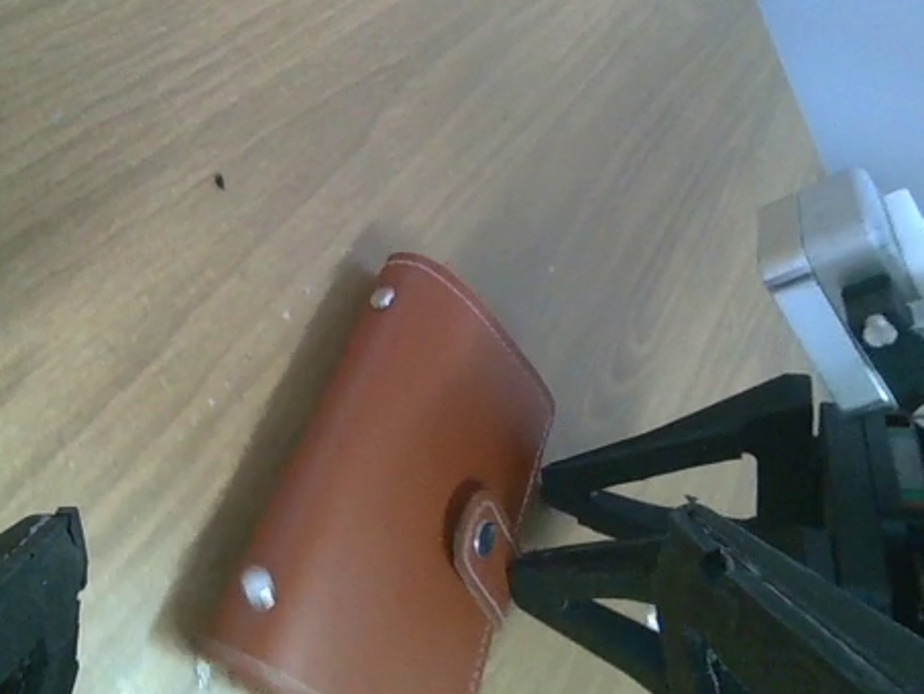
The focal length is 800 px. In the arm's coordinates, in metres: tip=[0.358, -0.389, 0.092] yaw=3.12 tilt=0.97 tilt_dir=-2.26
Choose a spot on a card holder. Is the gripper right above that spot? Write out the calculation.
Card holder: at (367, 595)
Where the gripper would land: (91, 533)
Error right in the picture ≈ 0.057 m
Error up in the picture ≈ -0.015 m
Picture right, in the arm's axes = (cos(yaw), sin(yaw)) = (cos(3.12), sin(3.12)) = (-1.000, 0.022)
Picture up, in the arm's axes = (-sin(yaw), cos(yaw)) = (-0.022, -1.000)
Move = error right · picture right + error up · picture up = 0.057 · (-1.000, 0.022) + (-0.015) · (-0.022, -1.000) = (-0.057, 0.016) m
Target = tip + move = (0.358, -0.389) + (-0.057, 0.016) = (0.301, -0.373) m
Length of the move = √((-0.057)² + 0.016²) = 0.059 m
Lined up (within 0.02 m)? 0.059 ≥ 0.02, so no
